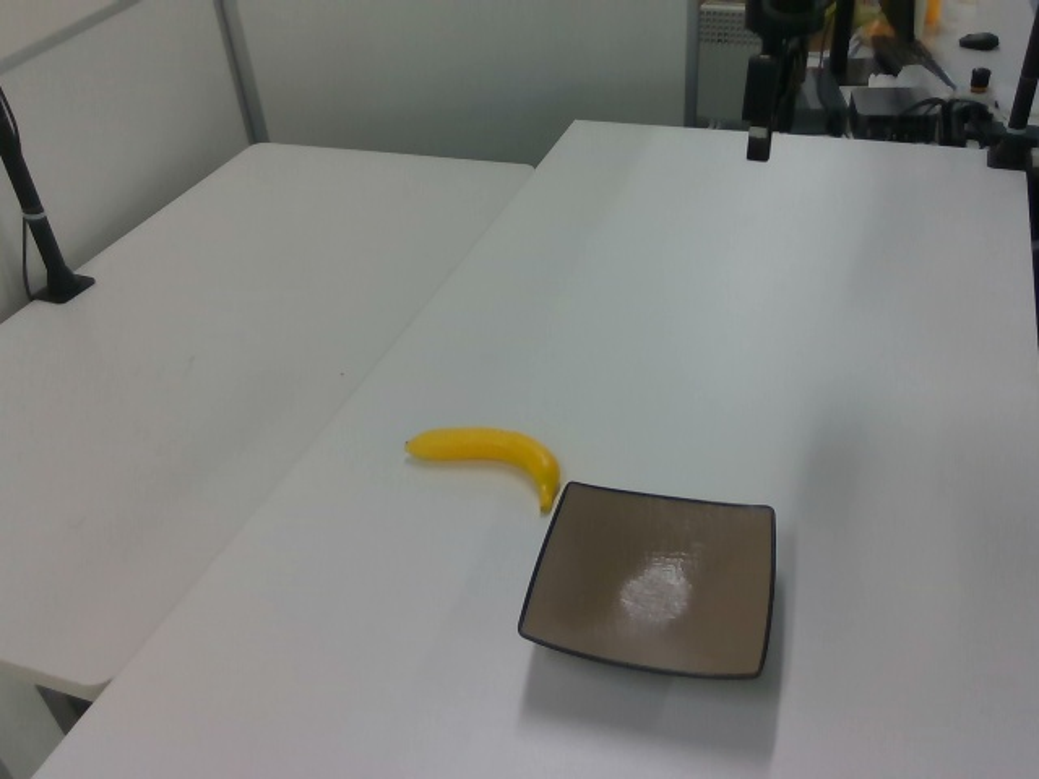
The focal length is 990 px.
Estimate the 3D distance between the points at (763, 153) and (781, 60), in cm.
8.7
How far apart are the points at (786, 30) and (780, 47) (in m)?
0.02
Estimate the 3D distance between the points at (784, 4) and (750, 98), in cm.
8.6
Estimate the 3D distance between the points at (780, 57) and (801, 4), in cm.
4.9
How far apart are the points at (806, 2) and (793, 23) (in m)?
0.02
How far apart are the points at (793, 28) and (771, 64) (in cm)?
4.3
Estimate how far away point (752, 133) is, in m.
0.96
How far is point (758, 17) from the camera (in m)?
0.92
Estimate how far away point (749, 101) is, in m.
0.93
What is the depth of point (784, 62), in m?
0.94
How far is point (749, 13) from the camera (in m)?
0.94
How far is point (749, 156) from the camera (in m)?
0.98
